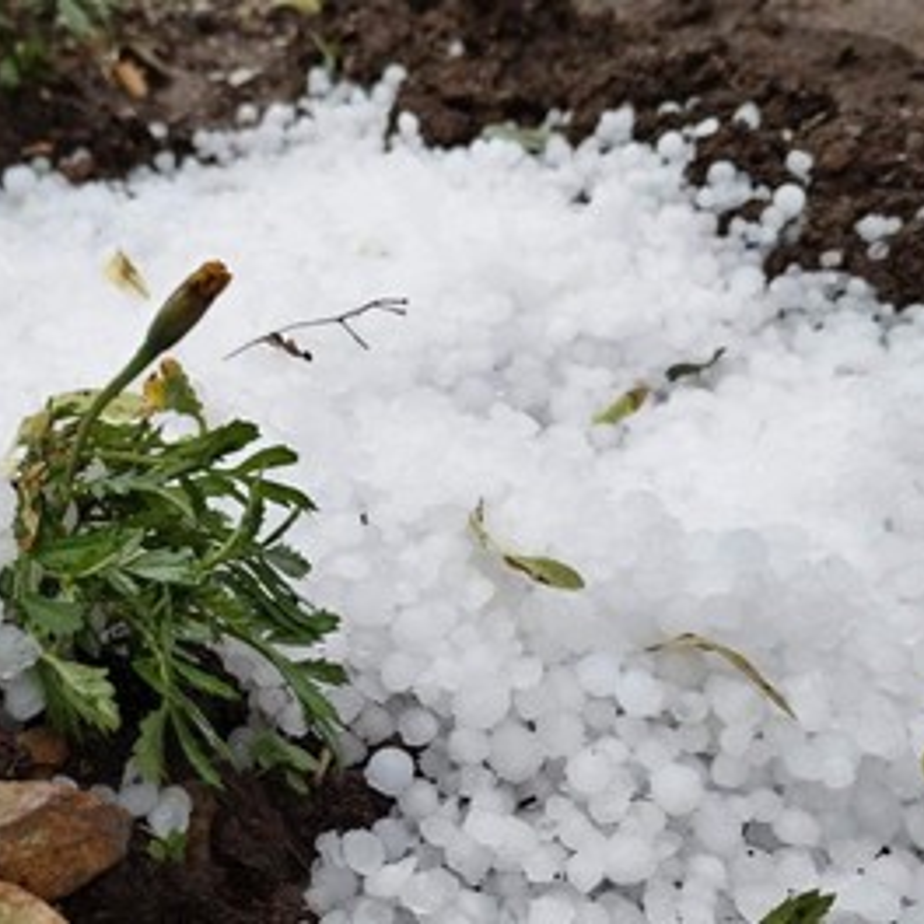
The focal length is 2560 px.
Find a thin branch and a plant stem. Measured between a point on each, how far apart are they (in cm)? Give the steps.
Thin branch: at (334, 320), depth ≈ 72.5 cm
Plant stem: at (152, 348), depth ≈ 60.9 cm
Gap in the image plane ≈ 4.8 cm
Depth gap = 72.5 - 60.9 = 11.6 cm
Distance = √(gap in the image plane² + depth gap²) = √(4.8² + 11.6²) = 12.6 cm
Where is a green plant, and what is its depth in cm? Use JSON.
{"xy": [159, 558], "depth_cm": 63.0}
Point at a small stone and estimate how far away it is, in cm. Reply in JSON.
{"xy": [40, 838], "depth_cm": 62.8}
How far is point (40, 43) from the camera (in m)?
1.04
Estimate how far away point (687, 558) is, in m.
0.72
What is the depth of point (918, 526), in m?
0.77
